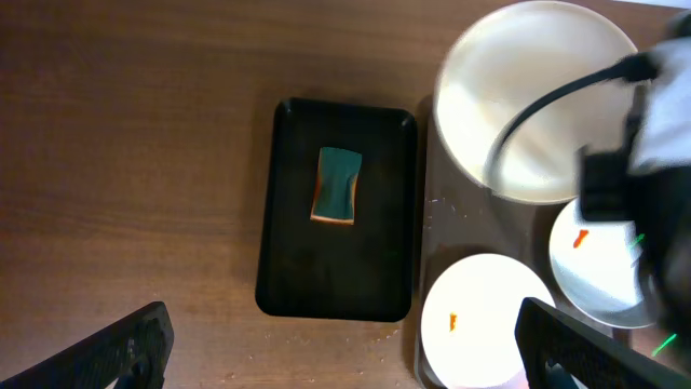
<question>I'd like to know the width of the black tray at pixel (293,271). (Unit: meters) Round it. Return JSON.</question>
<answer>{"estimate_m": 0.20}</answer>
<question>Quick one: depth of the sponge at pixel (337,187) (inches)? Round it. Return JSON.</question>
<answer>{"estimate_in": 18}</answer>
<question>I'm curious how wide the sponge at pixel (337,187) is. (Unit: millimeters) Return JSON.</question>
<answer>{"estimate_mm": 51}</answer>
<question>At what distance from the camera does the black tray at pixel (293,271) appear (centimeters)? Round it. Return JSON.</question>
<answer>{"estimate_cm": 45}</answer>
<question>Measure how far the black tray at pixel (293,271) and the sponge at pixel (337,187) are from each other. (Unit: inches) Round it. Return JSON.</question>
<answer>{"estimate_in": 5}</answer>
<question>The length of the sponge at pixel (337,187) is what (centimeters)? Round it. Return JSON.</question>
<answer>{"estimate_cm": 10}</answer>
